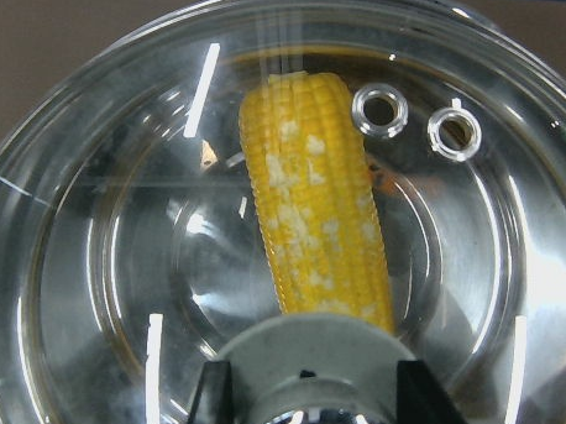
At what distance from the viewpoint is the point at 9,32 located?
0.306 m

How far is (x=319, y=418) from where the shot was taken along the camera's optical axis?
13.8 centimetres

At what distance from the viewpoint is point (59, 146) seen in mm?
202

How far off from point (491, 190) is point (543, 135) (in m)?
0.051

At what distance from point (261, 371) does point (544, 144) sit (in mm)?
127

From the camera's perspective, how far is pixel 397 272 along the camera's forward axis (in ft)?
0.962

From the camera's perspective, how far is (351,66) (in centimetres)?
21.5

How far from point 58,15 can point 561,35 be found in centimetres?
27.0

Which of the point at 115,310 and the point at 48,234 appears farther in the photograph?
the point at 115,310

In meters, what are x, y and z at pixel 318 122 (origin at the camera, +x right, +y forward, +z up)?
(0.014, 0.220, 0.035)

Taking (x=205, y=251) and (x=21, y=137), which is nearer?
(x=21, y=137)

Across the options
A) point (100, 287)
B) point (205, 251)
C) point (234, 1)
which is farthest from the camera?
point (205, 251)

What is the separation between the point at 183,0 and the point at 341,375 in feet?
0.739

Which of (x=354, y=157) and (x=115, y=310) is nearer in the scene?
(x=354, y=157)

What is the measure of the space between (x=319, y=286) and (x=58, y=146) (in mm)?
113

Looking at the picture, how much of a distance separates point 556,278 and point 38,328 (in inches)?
8.16

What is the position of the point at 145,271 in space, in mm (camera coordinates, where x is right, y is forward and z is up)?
(-68, 284, -29)

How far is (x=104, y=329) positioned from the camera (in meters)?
0.267

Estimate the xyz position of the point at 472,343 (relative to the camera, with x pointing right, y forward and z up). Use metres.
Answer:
(0.090, 0.275, -0.062)

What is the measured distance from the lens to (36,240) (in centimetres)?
21.9

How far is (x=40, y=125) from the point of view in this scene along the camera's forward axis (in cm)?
19.1

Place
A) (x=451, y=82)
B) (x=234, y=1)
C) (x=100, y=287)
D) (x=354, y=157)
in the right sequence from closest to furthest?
(x=234, y=1) → (x=451, y=82) → (x=354, y=157) → (x=100, y=287)

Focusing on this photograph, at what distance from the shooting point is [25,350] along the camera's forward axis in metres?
0.220
